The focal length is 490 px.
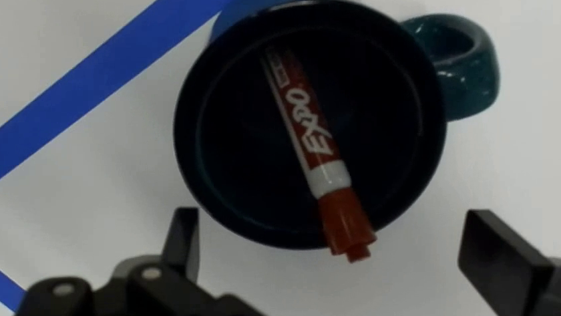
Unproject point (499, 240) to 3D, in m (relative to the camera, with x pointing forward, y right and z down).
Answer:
(0.142, 0.060, 0.023)

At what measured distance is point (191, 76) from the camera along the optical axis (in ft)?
0.548

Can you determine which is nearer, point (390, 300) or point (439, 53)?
point (439, 53)

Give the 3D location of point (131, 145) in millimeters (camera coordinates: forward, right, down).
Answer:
(277, -87, -7)

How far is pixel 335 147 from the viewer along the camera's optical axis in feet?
0.655

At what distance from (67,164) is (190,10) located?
119 mm

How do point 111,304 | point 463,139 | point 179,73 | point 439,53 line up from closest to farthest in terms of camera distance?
point 111,304
point 439,53
point 179,73
point 463,139

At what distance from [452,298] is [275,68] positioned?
0.744ft

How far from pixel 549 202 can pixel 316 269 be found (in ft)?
0.480

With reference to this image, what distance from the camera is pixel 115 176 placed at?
0.287 m

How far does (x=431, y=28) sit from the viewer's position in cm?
23.5

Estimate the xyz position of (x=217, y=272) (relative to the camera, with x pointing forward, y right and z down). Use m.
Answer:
(0.327, -0.043, 0.078)

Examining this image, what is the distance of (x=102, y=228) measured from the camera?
0.305 m

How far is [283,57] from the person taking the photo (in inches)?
8.28

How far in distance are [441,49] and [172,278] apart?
0.174m

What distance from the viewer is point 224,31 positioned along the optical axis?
0.161 meters

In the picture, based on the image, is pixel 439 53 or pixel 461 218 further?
pixel 461 218

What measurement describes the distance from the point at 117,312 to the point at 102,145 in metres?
0.187

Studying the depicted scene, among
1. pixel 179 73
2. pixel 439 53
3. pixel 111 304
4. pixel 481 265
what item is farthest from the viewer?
pixel 179 73

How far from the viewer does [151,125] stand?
27.2 cm

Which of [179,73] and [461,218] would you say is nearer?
[179,73]

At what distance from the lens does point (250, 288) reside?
0.336 meters
